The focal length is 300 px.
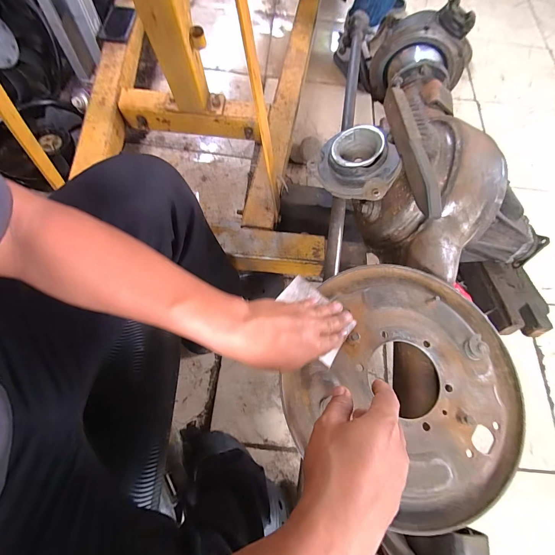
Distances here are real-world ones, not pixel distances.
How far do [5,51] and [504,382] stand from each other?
1.28 metres

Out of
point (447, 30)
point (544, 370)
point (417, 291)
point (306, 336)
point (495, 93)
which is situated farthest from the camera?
point (495, 93)

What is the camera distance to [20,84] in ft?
2.76

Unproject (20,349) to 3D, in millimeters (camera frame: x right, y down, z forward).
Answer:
(-259, 73, 301)

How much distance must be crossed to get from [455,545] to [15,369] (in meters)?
0.48

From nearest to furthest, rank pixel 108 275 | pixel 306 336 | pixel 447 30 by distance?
pixel 108 275
pixel 306 336
pixel 447 30

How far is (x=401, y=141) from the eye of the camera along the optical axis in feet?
1.44

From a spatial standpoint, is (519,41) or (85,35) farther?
(519,41)

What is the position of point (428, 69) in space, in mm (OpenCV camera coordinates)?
(296, -408, 585)

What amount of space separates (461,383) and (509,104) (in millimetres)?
1132

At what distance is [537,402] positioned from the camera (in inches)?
27.54

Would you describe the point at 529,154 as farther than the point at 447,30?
Yes

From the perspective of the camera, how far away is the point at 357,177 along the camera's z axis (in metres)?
0.44

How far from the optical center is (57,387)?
307mm

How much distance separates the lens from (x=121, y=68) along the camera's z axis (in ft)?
2.61

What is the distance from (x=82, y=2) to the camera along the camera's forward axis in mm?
733

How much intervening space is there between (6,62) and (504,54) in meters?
1.63

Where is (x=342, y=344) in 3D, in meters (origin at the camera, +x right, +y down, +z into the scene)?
(0.083, 0.086, 0.380)

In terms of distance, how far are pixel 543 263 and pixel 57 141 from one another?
1.37m

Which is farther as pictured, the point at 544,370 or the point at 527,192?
the point at 527,192

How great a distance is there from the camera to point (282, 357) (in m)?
0.30

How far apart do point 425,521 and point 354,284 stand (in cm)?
27.8

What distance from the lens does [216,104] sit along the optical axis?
0.77m
